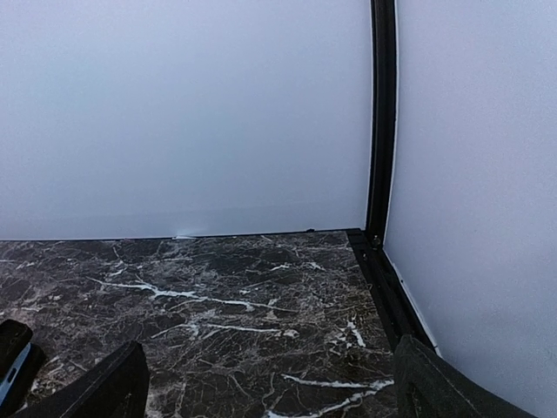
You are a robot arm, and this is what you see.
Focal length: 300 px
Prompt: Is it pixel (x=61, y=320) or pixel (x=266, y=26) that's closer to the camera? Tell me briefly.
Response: Pixel (x=61, y=320) is nearer the lens.

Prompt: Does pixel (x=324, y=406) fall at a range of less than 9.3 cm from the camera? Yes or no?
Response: no

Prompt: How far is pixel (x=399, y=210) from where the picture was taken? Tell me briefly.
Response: Approximately 44.4 cm.

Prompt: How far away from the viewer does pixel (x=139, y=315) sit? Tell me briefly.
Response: Approximately 33.7 cm.

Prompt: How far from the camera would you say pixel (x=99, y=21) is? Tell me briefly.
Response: Around 37.7 cm.

